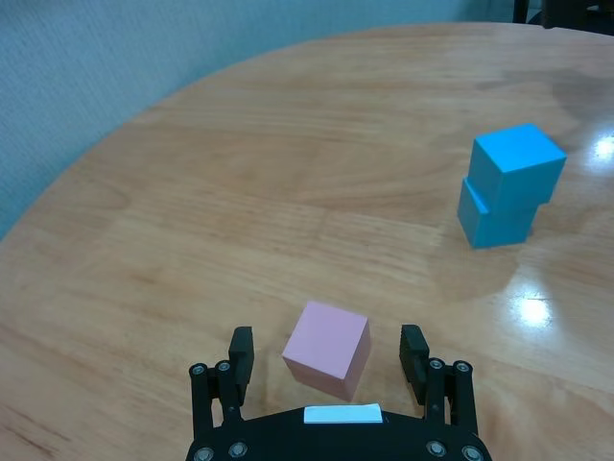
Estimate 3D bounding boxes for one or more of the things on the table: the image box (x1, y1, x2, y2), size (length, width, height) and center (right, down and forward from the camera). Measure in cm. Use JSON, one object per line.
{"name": "pink cube", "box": [283, 302, 370, 401], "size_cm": [3.1, 3.1, 3.1], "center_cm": [1.1, 5.8, 17.6]}

